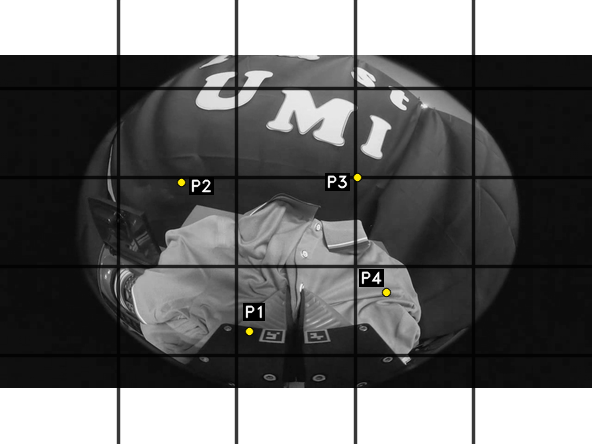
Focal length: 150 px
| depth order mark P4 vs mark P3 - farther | mark P3 |
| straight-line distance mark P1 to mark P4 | 19 centimeters |
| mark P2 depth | 54 centimeters |
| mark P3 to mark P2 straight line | 92 centimeters |
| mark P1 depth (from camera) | 6 centimeters |
